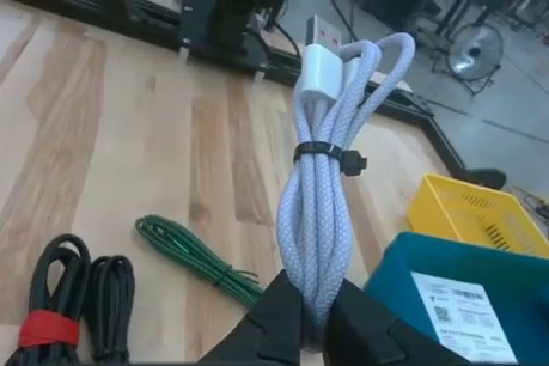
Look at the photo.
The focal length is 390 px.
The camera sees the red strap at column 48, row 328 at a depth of 21.0 centimetres.
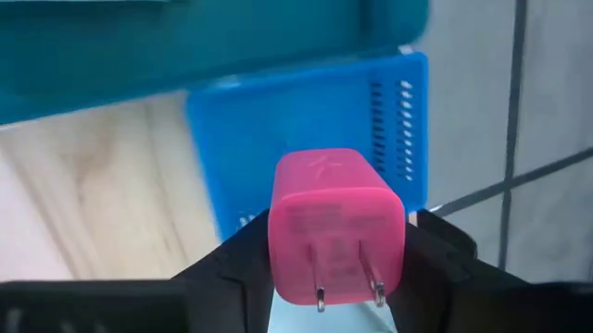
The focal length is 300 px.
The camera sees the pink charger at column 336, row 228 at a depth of 7.2 centimetres.
